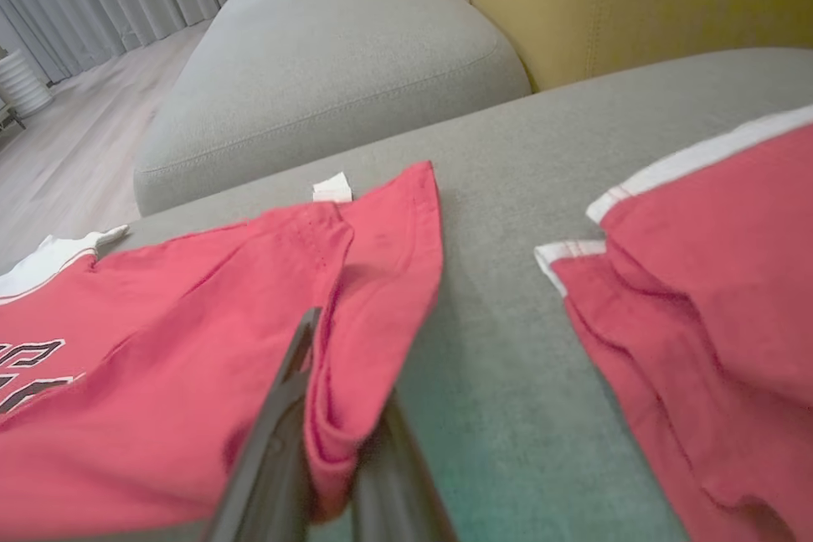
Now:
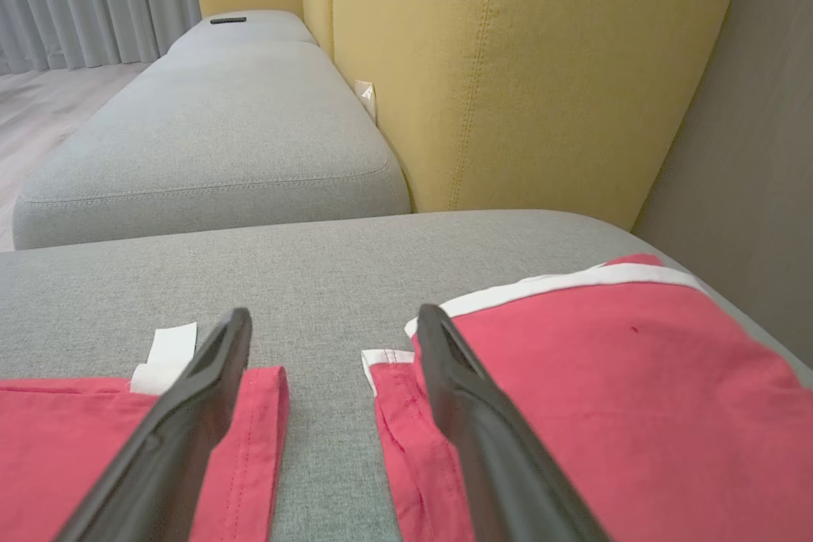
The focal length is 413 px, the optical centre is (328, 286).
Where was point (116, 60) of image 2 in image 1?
[183, 25]
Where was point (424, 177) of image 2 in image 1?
[547, 49]
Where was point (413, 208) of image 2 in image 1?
[535, 89]
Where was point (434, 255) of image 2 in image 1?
[593, 128]
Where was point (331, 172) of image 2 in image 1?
[434, 69]
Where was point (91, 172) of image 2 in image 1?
[191, 131]
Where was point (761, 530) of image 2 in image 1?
out of view
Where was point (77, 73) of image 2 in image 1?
[151, 48]
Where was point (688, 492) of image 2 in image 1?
out of view
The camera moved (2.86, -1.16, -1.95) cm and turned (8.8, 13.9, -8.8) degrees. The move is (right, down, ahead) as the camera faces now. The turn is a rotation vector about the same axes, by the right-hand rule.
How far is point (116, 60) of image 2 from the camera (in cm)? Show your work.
In image 1: (183, 25)
Lens distortion: small
Without the rotation = (183, 25) rotated by (-8.8, -13.9, 8.8) degrees = (117, 58)
Parallax in y = 58 - 60 = -2 px, too small to triangulate
Depth ~ 323.2 cm
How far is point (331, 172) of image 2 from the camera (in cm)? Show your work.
In image 1: (434, 69)
Lens distortion: small
Without the rotation = (434, 69) rotated by (-8.8, -13.9, 8.8) degrees = (353, 160)
Parallax in x = 353 - 331 = 22 px
Pixels from centre = 353 - 328 = 25 px
Depth = (focal length * move right - pixels from centre * move ahead) / parallax = (413 * 2.86 - 25 * (-1.95)) / 22 = (1181.18 - (-48.75)) / 22 = 1229.93 / 22 = 55.9 cm
